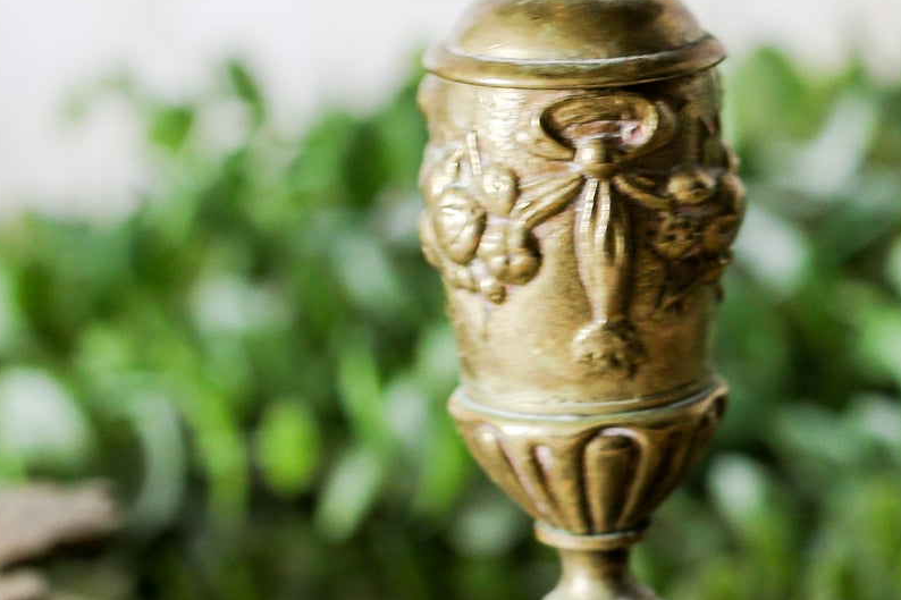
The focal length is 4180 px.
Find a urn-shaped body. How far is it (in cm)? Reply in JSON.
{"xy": [581, 246], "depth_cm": 37.9}
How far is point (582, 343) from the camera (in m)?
0.383
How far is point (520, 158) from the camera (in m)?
0.379
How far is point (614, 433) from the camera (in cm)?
38.7
